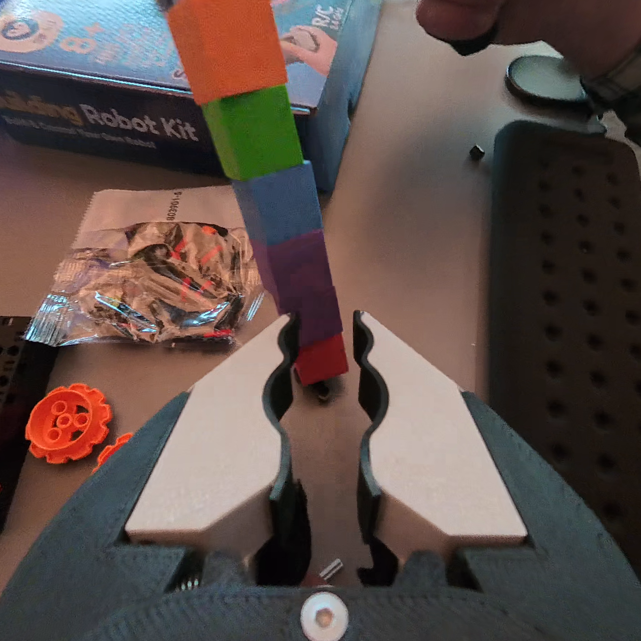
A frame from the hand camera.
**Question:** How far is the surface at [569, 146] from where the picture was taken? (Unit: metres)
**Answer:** Depth: 0.270 metres.

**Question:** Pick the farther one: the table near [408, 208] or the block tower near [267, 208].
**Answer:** I think the table.

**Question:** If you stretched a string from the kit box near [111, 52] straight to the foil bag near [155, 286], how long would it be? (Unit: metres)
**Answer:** I get 0.144 metres.

